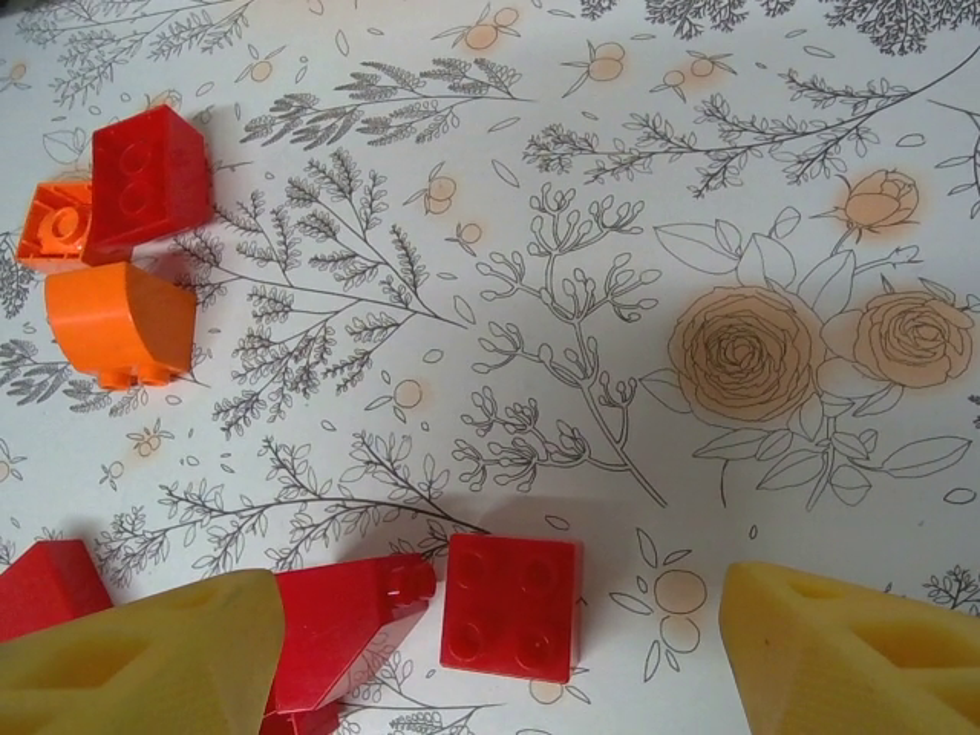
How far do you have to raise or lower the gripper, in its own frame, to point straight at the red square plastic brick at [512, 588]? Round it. down: 0.04 m
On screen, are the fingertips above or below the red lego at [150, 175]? below
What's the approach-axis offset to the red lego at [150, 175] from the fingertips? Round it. about 0.14 m
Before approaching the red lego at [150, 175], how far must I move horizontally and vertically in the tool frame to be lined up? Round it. left: 0.12 m / up: 0.05 m
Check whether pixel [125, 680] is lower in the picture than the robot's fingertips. yes
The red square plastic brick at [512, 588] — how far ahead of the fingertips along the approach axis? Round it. about 0.04 m
